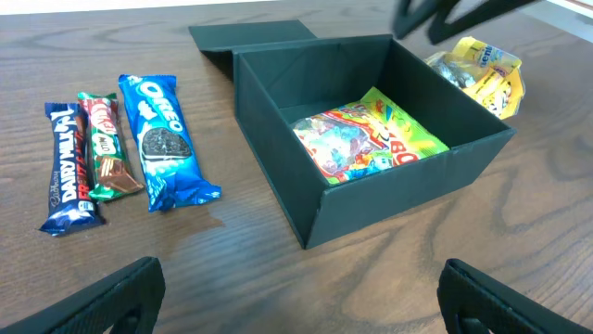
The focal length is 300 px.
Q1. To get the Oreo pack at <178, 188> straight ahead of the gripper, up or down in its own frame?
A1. down

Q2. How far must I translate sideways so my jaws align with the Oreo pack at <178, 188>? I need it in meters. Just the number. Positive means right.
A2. -0.094

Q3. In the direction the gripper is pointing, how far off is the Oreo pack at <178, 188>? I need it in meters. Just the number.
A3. 0.133

